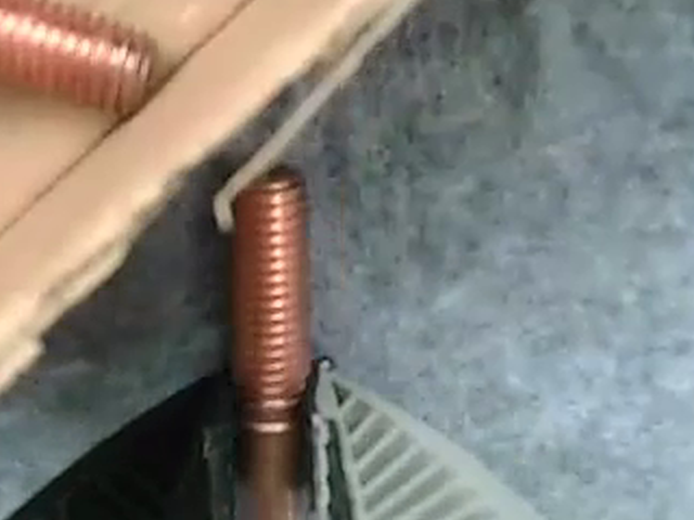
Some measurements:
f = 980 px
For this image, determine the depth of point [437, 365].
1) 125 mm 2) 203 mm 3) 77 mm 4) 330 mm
1
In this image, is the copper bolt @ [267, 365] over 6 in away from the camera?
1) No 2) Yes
1
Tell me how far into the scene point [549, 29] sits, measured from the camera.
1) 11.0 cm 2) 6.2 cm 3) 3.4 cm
1
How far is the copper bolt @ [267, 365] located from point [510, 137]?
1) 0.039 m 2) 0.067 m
1
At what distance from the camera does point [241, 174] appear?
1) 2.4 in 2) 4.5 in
2
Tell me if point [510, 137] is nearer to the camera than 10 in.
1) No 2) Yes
2
